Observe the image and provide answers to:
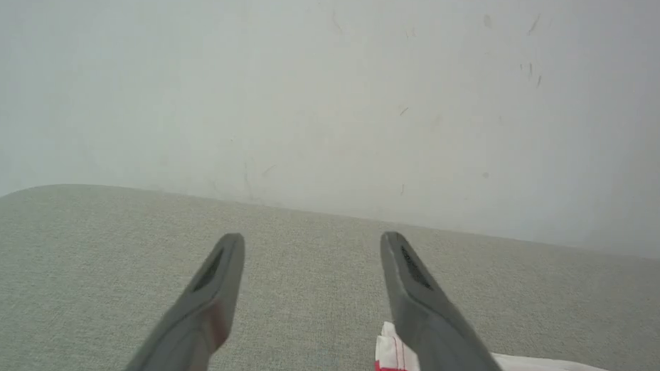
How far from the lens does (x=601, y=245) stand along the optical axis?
0.616 m

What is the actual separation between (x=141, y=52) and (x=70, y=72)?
124mm

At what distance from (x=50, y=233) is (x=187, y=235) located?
134 millimetres

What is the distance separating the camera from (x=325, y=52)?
500 mm

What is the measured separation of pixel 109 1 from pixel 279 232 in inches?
16.06

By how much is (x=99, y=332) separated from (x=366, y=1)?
467 millimetres

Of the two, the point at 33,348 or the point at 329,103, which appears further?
the point at 329,103

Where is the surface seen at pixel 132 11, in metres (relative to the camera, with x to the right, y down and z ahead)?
(-0.276, -0.244, 0.484)

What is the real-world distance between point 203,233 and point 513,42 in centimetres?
47.1

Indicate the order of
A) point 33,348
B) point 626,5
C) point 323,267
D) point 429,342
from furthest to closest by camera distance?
point 626,5, point 323,267, point 33,348, point 429,342

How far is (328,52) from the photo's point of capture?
1.638 feet

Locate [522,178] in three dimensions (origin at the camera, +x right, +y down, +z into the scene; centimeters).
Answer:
(31.2, -1.1, 57.0)

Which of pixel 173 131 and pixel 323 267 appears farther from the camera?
pixel 173 131

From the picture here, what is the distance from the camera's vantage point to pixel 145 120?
55.5 centimetres

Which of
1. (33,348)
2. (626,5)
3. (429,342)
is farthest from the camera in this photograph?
(626,5)

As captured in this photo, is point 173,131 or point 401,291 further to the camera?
point 173,131

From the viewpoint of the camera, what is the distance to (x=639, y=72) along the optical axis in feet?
1.603

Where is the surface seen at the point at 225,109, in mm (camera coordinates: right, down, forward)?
(-162, -118, 542)

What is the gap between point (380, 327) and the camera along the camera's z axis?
0.890 ft

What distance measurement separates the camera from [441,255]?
1.271ft

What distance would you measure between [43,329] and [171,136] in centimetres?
38.2

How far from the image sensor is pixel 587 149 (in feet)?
1.782

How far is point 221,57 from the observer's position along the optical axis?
50.9 cm
